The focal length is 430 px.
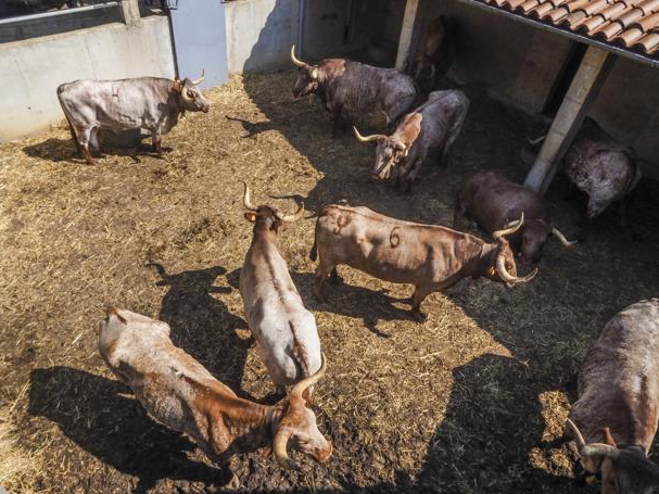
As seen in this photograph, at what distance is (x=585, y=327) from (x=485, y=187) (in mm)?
3153

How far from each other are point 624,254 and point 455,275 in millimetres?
4612

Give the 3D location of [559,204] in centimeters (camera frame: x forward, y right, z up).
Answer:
(1002, 538, 99)

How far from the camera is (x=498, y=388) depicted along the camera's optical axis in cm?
643

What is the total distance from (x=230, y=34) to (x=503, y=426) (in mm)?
12296

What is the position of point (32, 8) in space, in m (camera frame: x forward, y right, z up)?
(13.30, -9.18, 7.37)

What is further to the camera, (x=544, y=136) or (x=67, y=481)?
(x=544, y=136)

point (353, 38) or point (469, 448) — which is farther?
point (353, 38)

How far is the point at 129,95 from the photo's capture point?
9.40m

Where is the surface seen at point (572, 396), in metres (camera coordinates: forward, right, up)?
(6.43, 3.65, -2.25)

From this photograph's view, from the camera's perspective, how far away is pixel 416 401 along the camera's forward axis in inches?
242

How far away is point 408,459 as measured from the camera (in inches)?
220

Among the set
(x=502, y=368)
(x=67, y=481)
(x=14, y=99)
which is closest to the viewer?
(x=67, y=481)

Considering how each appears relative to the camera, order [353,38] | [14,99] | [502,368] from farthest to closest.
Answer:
[353,38] > [14,99] > [502,368]

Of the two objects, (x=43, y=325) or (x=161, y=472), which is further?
(x=43, y=325)

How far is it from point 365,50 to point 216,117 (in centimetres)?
710

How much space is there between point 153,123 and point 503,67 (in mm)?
9854

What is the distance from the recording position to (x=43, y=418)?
565cm

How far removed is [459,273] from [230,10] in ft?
33.7

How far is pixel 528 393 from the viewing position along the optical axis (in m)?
6.41

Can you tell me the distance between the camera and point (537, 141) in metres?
9.75

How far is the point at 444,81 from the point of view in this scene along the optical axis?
14.0 metres

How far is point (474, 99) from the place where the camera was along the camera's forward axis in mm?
13061
